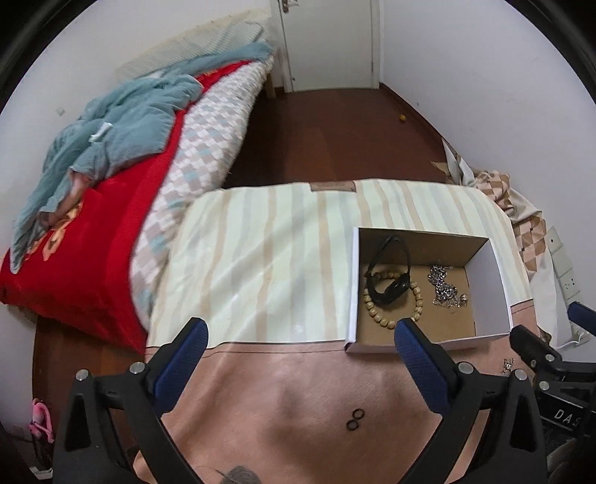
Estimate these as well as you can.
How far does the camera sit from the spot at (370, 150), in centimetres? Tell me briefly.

116.3 centimeters.

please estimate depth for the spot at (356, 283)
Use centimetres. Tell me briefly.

Looks like 20.1 centimeters.

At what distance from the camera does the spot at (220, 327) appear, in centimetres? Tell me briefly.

25.7 centimeters or so.

